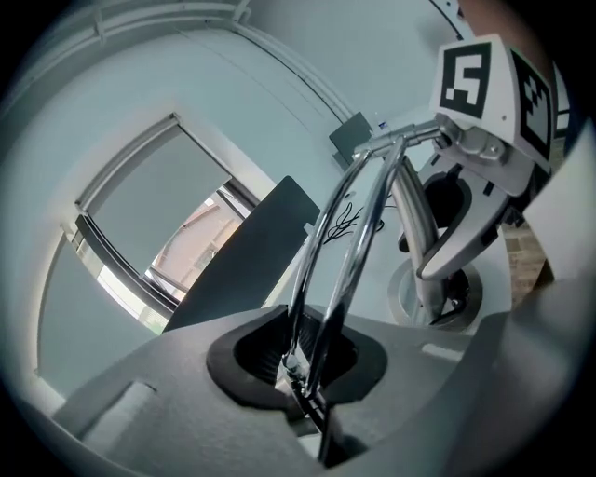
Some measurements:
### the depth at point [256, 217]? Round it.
Somewhere near 48 cm.

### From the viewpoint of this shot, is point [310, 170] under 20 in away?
no

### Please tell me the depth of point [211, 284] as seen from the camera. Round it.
39 cm.

